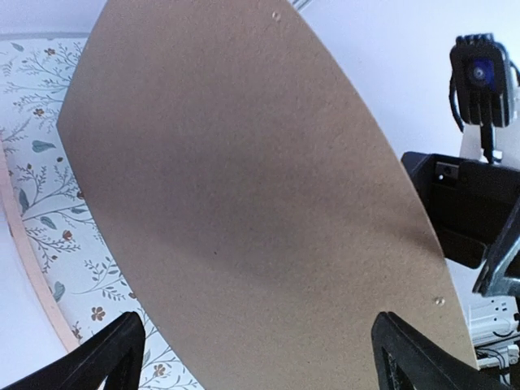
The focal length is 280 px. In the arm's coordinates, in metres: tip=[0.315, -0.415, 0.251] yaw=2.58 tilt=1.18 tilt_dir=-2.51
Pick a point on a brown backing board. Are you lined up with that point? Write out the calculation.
Brown backing board: pixel (174, 142)
Going straight down, the gripper lands at: (108, 332)
Offset right in the image ≈ -0.024 m, ignoring height (the point only appears right of the landing spot because of the viewpoint)
Offset up in the image ≈ 0.124 m
Image right, in the arm's axes = (cos(yaw), sin(yaw)) = (cos(2.58), sin(2.58)) = (-0.846, 0.533)
Image up, in the arm's axes = (-sin(yaw), cos(yaw)) = (-0.533, -0.846)
Move = offset right × image right + offset up × image up = -0.024 × (-0.846, 0.533) + 0.124 × (-0.533, -0.846) = (-0.046, -0.118) m
Goal = tip + move = (0.315, -0.415) + (-0.046, -0.118) = (0.269, -0.533) m
Distance to move = √((-0.046)² + (-0.118)²) = 0.127 m
Lined up (within 0.02 m)? 0.127 ≥ 0.02, so no
